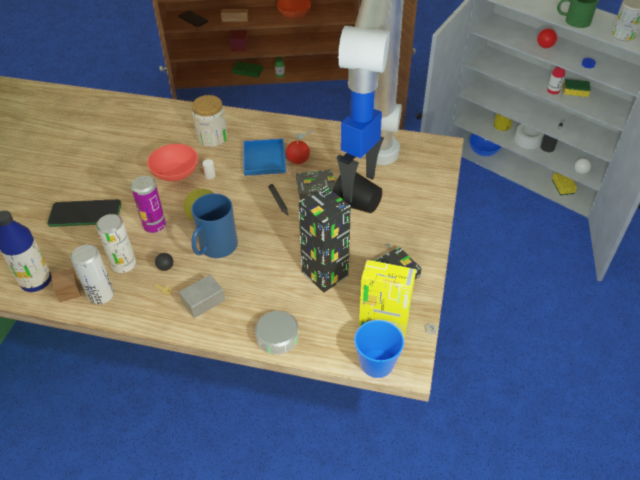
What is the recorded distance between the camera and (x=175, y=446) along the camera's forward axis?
1920 mm

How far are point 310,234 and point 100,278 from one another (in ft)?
1.40

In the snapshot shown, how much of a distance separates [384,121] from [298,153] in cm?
22.3

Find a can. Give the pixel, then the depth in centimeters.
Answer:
[116, 243], 134.8 centimeters

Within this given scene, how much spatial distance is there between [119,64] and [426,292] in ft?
8.09

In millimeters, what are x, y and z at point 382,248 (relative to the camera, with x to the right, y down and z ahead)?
(138, 19, 1461)

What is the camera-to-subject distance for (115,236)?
133.4 cm

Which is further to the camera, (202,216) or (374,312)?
(202,216)

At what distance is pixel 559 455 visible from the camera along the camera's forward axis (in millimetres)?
1890

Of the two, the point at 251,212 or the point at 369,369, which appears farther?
the point at 251,212

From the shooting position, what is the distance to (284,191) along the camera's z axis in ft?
5.21

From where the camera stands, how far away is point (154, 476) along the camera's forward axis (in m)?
1.86

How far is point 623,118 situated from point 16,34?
2.99m

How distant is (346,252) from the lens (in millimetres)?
1341

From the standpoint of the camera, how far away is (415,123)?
293.8 cm

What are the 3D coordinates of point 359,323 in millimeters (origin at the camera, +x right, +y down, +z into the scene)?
(78, 164, 1296)

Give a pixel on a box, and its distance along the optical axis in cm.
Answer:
[314, 182], 156.5 cm

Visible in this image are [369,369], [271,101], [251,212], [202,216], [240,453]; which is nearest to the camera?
[369,369]

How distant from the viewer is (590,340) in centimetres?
215.4
